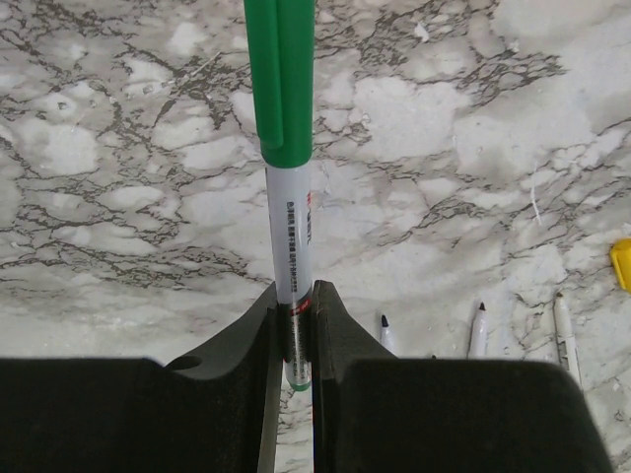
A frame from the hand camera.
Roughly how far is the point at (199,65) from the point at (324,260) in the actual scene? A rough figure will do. Estimated: 11 cm.
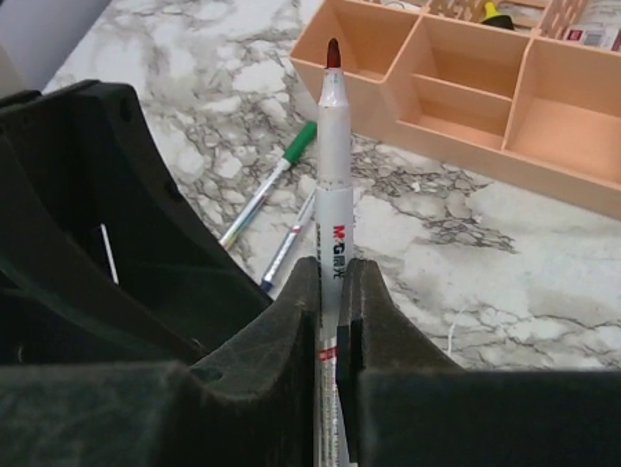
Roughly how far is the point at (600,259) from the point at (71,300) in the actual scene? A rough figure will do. Estimated: 32 cm.
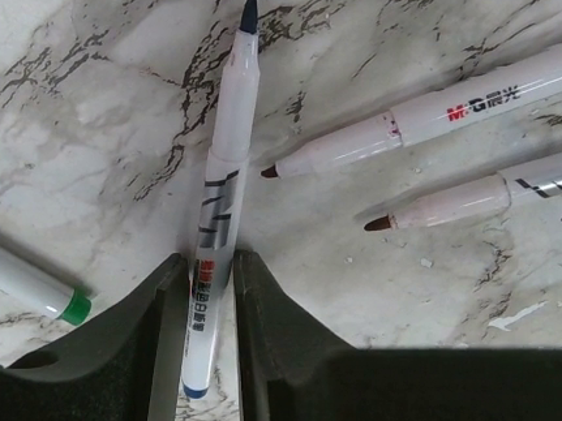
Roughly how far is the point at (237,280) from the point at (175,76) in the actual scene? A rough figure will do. Estimated: 5 cm.
